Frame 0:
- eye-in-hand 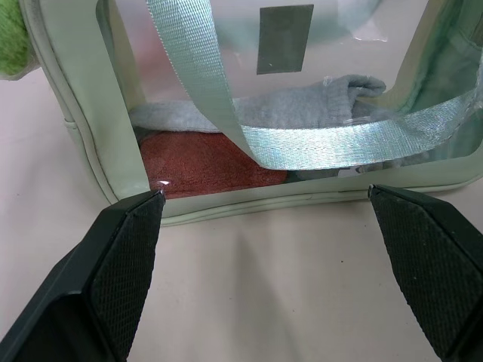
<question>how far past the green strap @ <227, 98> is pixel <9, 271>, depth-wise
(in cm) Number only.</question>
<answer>4.0</answer>
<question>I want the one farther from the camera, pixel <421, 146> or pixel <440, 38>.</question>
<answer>pixel <440, 38></answer>
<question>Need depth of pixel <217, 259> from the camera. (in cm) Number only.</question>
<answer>16.6</answer>
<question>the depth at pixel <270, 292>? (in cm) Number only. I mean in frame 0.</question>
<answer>15.2</answer>
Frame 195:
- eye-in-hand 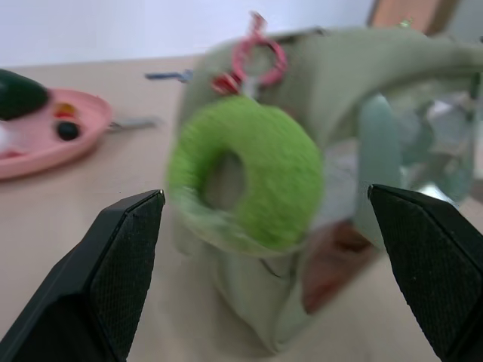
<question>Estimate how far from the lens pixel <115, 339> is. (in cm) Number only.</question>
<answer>6.4</answer>
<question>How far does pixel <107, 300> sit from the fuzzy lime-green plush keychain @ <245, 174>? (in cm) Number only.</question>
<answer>6.0</answer>
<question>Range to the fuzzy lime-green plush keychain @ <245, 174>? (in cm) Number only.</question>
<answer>10.6</answer>
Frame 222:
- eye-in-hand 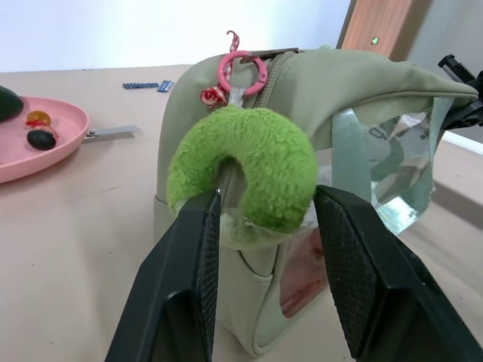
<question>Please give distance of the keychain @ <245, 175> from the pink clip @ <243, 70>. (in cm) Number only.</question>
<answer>5.8</answer>
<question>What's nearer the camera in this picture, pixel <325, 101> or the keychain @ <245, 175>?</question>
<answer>keychain @ <245, 175></answer>
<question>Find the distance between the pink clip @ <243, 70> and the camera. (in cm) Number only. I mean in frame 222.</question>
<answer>13.5</answer>
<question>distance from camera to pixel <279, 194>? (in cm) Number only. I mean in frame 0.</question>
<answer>19.0</answer>
